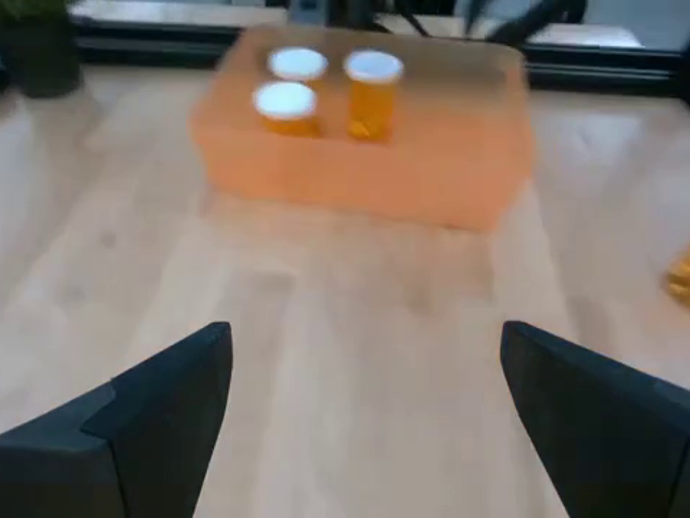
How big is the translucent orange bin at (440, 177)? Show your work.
Actual size ≈ 25.0 cm
Edge pixels: (203, 98), (532, 144)
Size in the image = √((532 − 203)² + (144 − 98)²) = 332 px
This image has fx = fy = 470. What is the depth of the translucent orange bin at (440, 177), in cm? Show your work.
Distance from the camera = focal length × actual size ÷ size in the image = 470 × 25.0 ÷ 332 = 35.4 cm
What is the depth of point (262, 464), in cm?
24.6
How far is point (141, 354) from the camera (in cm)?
28.8
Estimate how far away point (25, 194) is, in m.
0.38
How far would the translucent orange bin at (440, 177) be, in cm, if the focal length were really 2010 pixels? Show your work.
Distance from the camera = focal length × actual size ÷ size in the image = 2010 × 25.0 ÷ 332 = 151.4 cm
